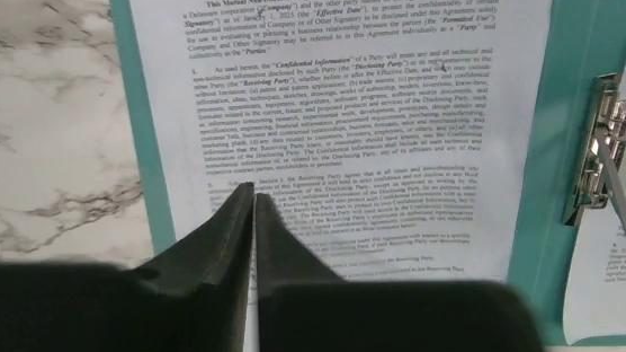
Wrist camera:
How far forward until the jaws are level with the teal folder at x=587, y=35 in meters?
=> Roughly 0.117 m ahead of the tips.
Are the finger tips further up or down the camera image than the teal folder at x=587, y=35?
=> The finger tips are further down in the camera image.
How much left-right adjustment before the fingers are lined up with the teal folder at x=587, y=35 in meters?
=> Looks like 0.180 m right.
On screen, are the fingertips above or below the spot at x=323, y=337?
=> The fingertips appear above the spot at x=323, y=337 in the image.
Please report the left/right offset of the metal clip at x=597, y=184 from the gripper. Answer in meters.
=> It's 0.209 m right.
